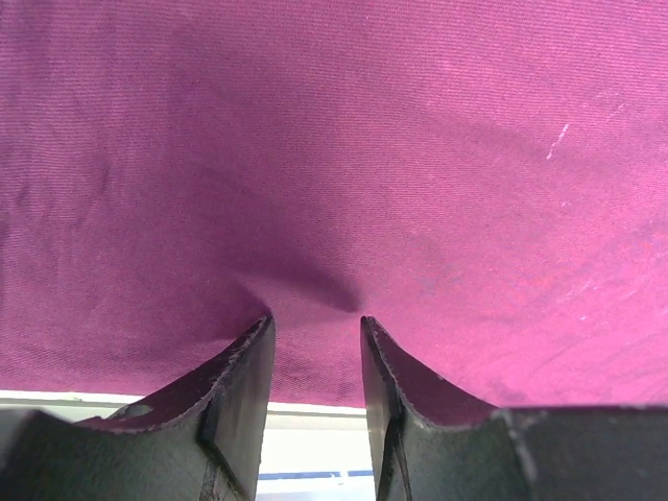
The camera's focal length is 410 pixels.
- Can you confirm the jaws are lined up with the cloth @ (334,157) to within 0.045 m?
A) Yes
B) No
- B)
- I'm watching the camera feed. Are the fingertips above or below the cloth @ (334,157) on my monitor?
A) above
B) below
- B)
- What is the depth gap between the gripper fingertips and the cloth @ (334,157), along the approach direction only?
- 0.013 m.
